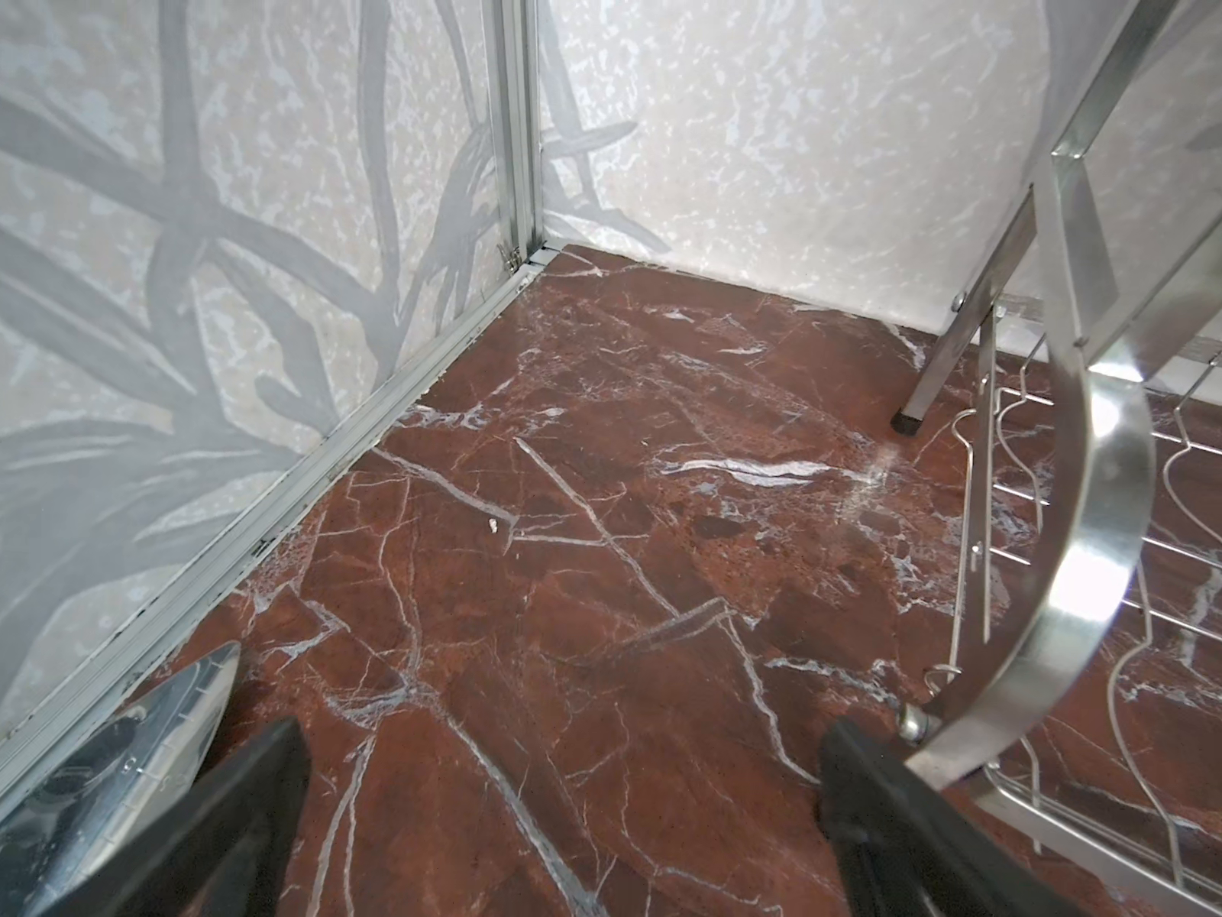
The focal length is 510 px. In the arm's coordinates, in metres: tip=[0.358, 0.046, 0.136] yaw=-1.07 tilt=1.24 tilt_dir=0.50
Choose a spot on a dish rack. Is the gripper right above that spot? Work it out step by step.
Dish rack: pixel (1124, 641)
Spot straight below the gripper: (559, 872)
Error right in the image ≈ 0.262 m
Error up in the image ≈ 0.078 m
Image right, in the arm's axes = (cos(yaw), sin(yaw)) = (cos(-1.07), sin(-1.07)) = (0.480, -0.877)
Image up, in the arm's axes = (-sin(yaw), cos(yaw)) = (0.877, 0.480)
Move = error right × image right + error up × image up = 0.262 × (0.480, -0.877) + 0.078 × (0.877, 0.480) = (0.194, -0.192) m
Goal = tip + move = (0.358, 0.046) + (0.194, -0.192) = (0.552, -0.146) m
Length of the move = √(0.194² + (-0.192)²) = 0.273 m
Lined up (within 0.02 m)? 0.273 ≥ 0.02, so no
